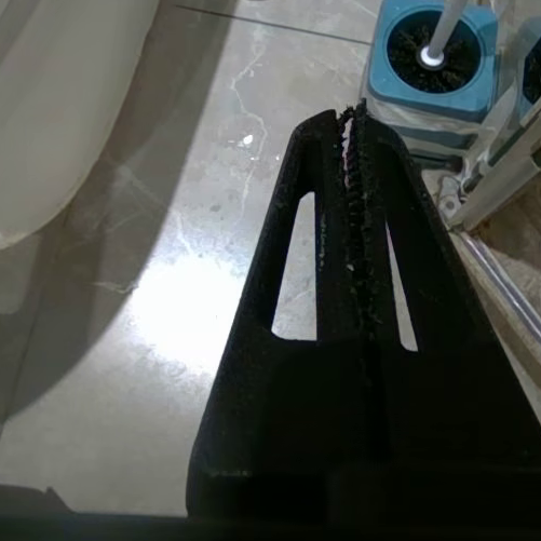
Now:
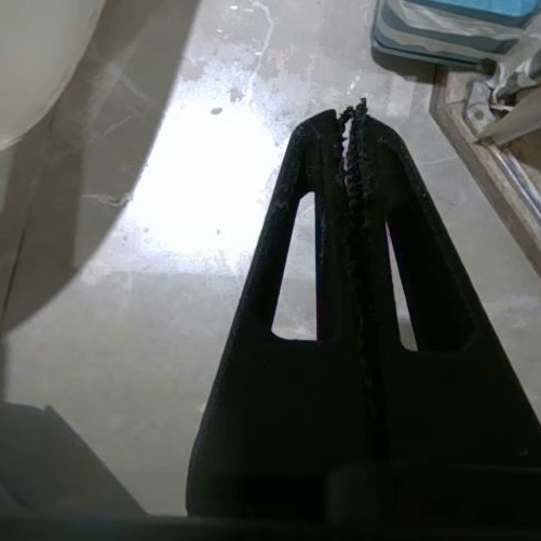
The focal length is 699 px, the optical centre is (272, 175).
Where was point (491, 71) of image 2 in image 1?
[459, 167]
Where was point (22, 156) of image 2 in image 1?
[43, 246]
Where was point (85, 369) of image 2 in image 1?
[87, 452]
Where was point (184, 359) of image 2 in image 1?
[182, 441]
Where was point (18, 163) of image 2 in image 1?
[41, 253]
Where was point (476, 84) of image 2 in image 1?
[446, 179]
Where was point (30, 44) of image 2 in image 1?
[55, 143]
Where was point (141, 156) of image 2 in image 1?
[147, 247]
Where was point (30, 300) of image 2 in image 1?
[37, 384]
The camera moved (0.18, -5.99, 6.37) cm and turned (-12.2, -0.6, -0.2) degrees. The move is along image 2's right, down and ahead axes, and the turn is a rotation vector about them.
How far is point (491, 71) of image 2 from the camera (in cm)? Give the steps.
Same point in image 1: (459, 167)
Lens distortion: small
Without the rotation = (459, 167) rotated by (12.2, 0.6, 0.2) degrees = (472, 16)
Disparity in y = 16 - 71 = -55 px
Pixels from centre = 16 - 175 = -159 px
Depth = (focal length × move down - pixels from centre × move ahead) / disparity = (699 × (-5.99) - (-159) × 6.37) / (-55) = (-4187.01 - (-1012.83)) / (-55) = -3174.18 / (-55) = 57.7 cm
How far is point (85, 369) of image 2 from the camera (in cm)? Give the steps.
Same point in image 1: (87, 452)
Lens distortion: small
Without the rotation = (87, 452) rotated by (12.2, 0.6, 0.2) degrees = (105, 290)
Disparity in y = 290 - 369 = -79 px
Pixels from centre = 290 - 175 = 115 px
Depth = (focal length × move down - pixels from centre × move ahead) / disparity = (699 × (-5.99) - 115 × 6.37) / (-79) = (-4187.01 - 732.55) / (-79) = -4919.56 / (-79) = 62.3 cm
